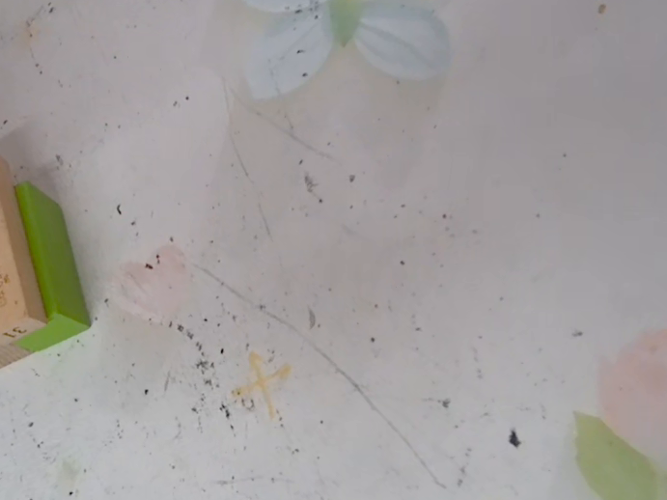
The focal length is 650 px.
> How far is the point at 223,232 from the green block at 49,260 (inches)? Reply in plain English.
The point at 223,232 and the green block at 49,260 sit about 3.0in from each other.
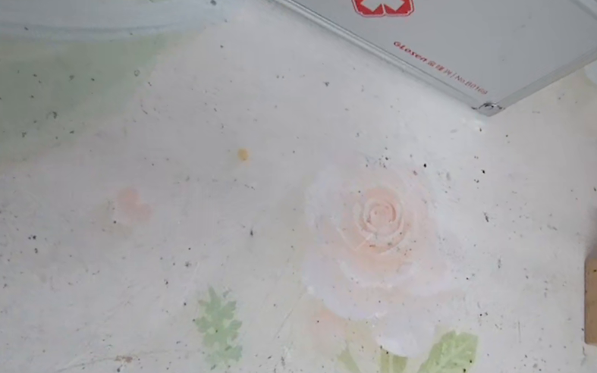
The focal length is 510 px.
> How far is the point at 19,141 from the point at 229,217 (inches)? Reply in plain English.
The point at 19,141 and the point at 229,217 sit about 3.6in from each other.
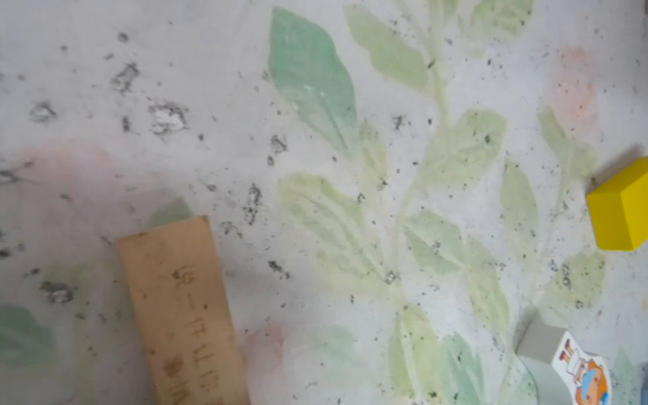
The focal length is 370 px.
> How far is the point at 444,245 from the flat tan block at 194,361 (inches)? Reply in plain English.
The point at 444,245 and the flat tan block at 194,361 sit about 4.5in from each other.
